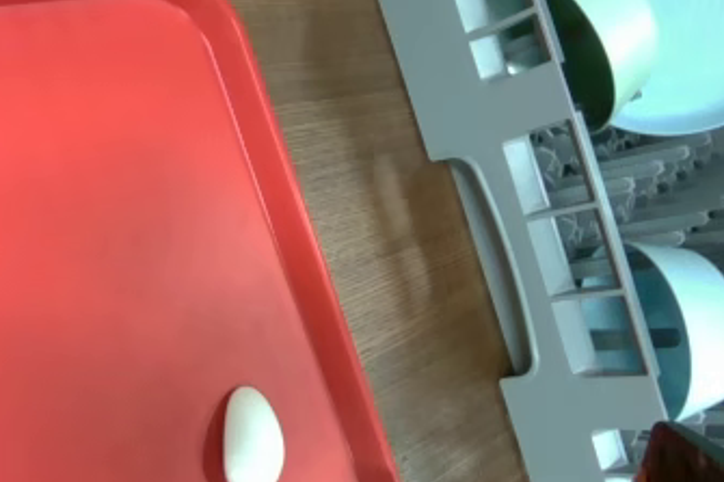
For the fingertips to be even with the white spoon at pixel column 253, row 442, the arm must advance 0.172 m.
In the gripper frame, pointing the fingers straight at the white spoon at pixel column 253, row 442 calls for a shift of 0.024 m left and 0.166 m down.
